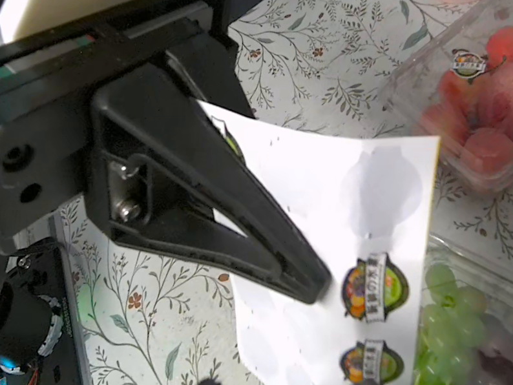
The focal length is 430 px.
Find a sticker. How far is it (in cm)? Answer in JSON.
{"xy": [376, 288], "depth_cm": 11.0}
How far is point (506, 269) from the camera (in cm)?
32.5
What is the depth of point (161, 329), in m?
0.40
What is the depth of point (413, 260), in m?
0.11
